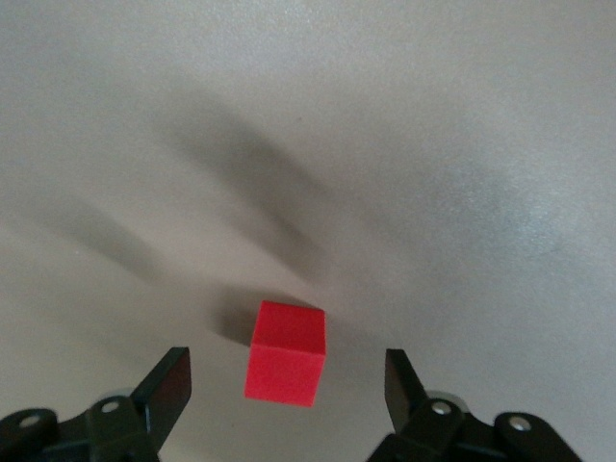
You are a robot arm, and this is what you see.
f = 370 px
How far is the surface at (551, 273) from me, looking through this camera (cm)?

17.7 centimetres

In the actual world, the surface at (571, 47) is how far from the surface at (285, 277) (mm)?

149 millimetres

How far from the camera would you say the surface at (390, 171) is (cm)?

15.9 centimetres

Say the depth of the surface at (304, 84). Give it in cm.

14.6 centimetres

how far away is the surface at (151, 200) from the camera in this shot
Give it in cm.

16.8 centimetres

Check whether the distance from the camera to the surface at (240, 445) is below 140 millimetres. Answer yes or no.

no

